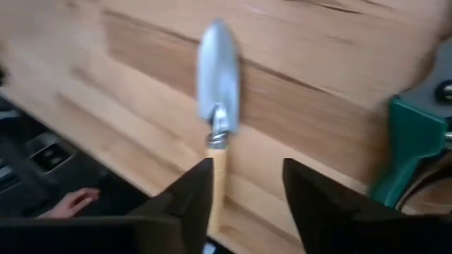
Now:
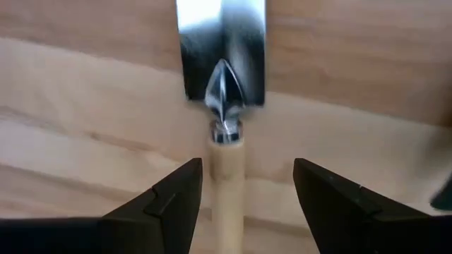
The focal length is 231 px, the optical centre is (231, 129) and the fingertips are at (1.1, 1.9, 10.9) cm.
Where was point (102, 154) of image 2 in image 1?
[154, 133]
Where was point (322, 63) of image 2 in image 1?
[274, 116]
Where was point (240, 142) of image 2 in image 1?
[225, 149]
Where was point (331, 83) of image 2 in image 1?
[279, 129]
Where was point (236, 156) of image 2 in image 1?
[222, 157]
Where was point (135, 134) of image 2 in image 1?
[172, 127]
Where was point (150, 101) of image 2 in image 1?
[180, 111]
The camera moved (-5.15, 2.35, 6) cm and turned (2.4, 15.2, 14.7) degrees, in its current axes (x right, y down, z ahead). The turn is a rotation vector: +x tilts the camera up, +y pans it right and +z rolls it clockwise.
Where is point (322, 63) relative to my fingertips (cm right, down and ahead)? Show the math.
In image 1: (274, 116)
Lens distortion: small
Corrected for the turn = (274, 116) rotated by (-2.4, -15.2, -14.7) degrees = (209, 123)
Parallax in x = 209 - 322 = -113 px
Pixels from centre = 209 - 231 = -22 px
Depth = (focal length · move right - pixels from centre · move ahead) / parallax = (231 · (-5.15) - (-22) · 6) / (-113) = (-1189.65 - (-132)) / (-113) = -1057.65 / (-113) = 9.4 cm
Right of the camera = (x - centre x) · depth / focal length = (322 - 231) · 9.4 / 231 = 3.7 cm
Down from the camera = (y - centre y) · depth / focal length = (63 - 129) · 9.4 / 231 = -2.7 cm
From the fingertips = (right, down, depth) - fingertips = (3.7, -2.7, 9.4) - (1.1, 1.9, 10.9) = (2.6, -4.6, -1.5) cm
Between the fingers? no
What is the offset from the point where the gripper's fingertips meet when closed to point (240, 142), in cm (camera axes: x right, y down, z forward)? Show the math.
In image 1: (225, 149)
Lens distortion: small
Corrected for the turn = (225, 149) rotated by (-2.4, -15.2, -14.7) degrees = (169, 169)
Parallax in x = 169 - 240 = -71 px
Pixels from centre = 169 - 231 = -62 px
Depth = (focal length · move right - pixels from centre · move ahead) / parallax = (231 · (-5.15) - (-62) · 6) / (-71) = (-1189.65 - (-372)) / (-71) = -817.65 / (-71) = 11.5 cm
Right of the camera = (x - centre x) · depth / focal length = (240 - 231) · 11.5 / 231 = 0.4 cm
Down from the camera = (y - centre y) · depth / focal length = (142 - 129) · 11.5 / 231 = 0.6 cm
From the fingertips = (right, down, depth) - fingertips = (0.4, 0.6, 11.5) - (1.1, 1.9, 10.9) = (-0.7, -1.3, 0.6) cm
Between the fingers? maybe
